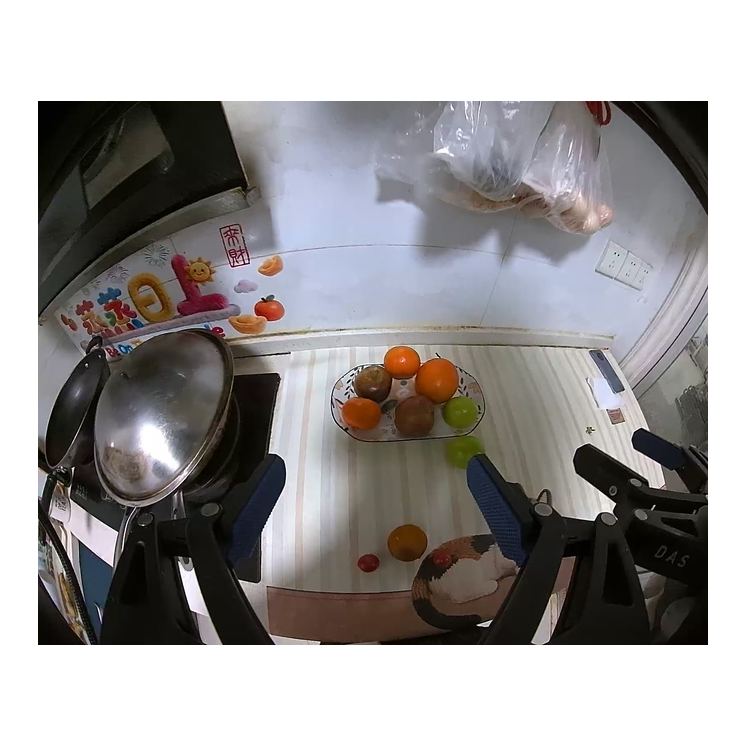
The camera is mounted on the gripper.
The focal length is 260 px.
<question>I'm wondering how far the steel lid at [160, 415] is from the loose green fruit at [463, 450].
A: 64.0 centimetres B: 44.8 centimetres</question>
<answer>B</answer>
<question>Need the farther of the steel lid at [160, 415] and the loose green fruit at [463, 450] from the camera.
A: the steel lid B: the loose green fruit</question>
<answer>B</answer>
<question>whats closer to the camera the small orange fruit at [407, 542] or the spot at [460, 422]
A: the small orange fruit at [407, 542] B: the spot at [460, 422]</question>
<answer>A</answer>
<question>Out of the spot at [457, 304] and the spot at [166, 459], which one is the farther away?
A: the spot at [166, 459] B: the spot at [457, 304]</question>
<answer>B</answer>
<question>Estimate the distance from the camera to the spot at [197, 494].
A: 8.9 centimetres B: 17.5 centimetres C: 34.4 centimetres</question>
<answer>C</answer>
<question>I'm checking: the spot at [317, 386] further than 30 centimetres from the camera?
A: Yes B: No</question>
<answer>A</answer>
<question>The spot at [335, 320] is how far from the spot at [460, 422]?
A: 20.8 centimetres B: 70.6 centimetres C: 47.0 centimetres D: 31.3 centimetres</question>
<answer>D</answer>
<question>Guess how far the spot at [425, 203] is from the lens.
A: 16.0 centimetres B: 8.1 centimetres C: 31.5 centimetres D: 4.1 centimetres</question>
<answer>C</answer>
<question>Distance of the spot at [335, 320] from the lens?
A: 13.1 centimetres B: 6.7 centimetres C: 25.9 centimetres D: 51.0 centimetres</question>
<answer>D</answer>
